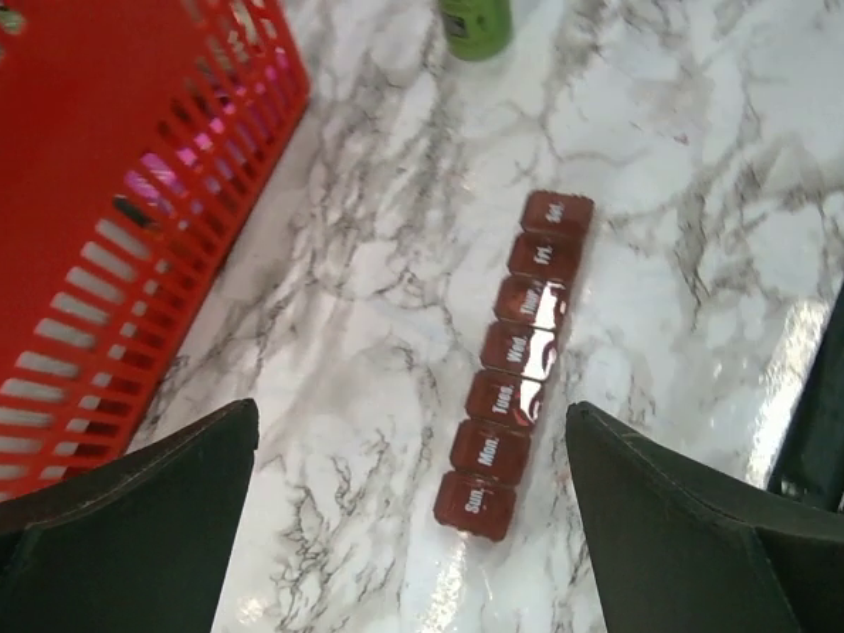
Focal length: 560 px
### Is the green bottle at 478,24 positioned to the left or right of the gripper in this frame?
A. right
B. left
A. right

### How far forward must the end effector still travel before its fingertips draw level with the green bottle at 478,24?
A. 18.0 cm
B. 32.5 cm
B. 32.5 cm

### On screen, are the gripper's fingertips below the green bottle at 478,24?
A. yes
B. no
A. yes

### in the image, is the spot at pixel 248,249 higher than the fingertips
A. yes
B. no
A. yes

